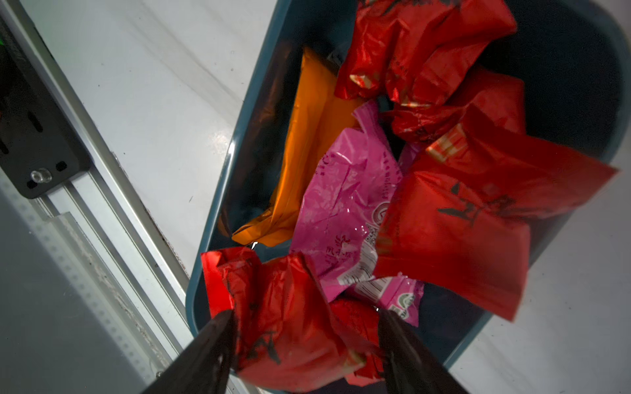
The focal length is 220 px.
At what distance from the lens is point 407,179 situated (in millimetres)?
100

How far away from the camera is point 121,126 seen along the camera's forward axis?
178 mm

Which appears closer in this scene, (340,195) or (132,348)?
(340,195)

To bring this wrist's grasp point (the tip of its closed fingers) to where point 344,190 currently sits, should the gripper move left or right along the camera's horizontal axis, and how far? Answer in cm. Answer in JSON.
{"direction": "right", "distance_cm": 1.9}

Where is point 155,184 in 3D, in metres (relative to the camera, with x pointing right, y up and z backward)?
(-0.131, 0.010, -0.188)

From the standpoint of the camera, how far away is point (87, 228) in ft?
0.670

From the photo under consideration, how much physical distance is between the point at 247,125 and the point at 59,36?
0.597 ft

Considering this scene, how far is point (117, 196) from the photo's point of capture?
194 mm

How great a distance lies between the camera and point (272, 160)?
16.5cm

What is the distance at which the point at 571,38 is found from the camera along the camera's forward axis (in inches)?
3.61

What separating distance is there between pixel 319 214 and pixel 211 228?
6.2 cm

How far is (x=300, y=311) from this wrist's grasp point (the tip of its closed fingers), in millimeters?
12

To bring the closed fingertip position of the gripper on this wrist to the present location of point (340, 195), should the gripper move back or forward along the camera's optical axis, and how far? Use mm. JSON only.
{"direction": "forward", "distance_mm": 33}

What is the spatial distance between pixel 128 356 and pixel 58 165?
0.193m

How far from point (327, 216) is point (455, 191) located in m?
0.066

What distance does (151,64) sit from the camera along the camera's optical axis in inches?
6.49

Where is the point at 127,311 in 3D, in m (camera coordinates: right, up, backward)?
(-0.185, -0.108, -0.224)

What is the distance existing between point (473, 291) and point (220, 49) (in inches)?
7.74

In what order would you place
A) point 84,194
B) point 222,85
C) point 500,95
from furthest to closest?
point 84,194
point 222,85
point 500,95

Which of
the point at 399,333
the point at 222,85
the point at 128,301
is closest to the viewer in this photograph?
the point at 399,333

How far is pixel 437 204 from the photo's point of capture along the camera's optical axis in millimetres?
89

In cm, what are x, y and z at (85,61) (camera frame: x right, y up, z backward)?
(-17.0, 9.6, -16.8)

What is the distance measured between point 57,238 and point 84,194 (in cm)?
5.5

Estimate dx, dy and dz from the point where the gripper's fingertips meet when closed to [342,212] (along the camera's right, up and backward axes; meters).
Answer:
(0.019, 0.042, -0.036)

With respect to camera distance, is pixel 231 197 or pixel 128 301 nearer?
pixel 231 197

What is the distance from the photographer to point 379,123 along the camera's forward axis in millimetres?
128

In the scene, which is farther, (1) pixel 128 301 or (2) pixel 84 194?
(1) pixel 128 301
